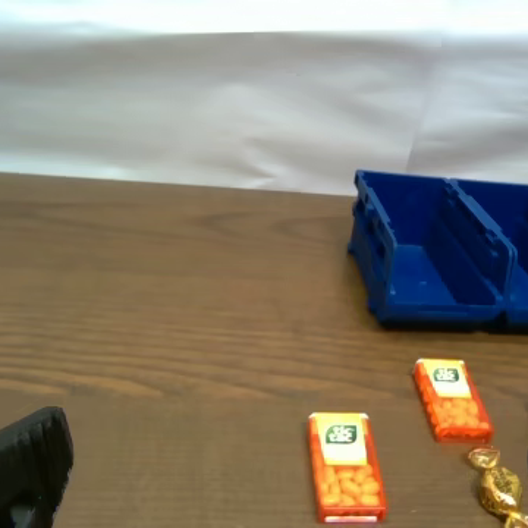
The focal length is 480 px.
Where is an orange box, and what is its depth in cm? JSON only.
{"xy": [348, 478], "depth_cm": 26.9}
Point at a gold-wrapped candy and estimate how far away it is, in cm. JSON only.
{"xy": [500, 484], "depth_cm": 28.6}
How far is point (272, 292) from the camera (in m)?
0.439
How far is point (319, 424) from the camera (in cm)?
29.8
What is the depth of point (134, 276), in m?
0.434
